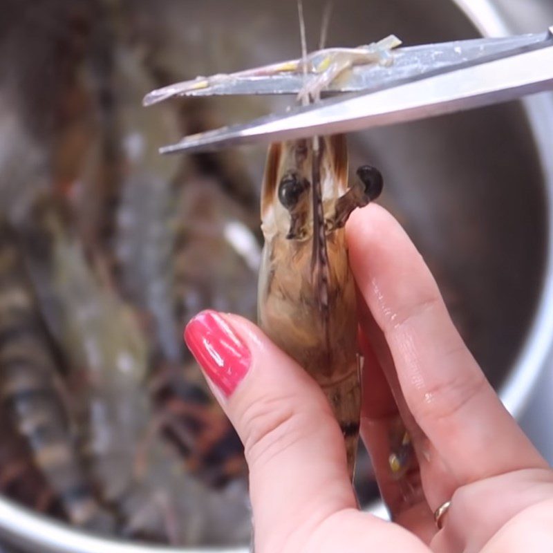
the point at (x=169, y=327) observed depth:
34.4 centimetres
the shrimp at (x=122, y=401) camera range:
32.8 centimetres
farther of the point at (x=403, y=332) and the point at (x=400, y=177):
The point at (x=400, y=177)
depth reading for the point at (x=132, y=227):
35.8 centimetres
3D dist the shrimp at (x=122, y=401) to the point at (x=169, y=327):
3.1 centimetres
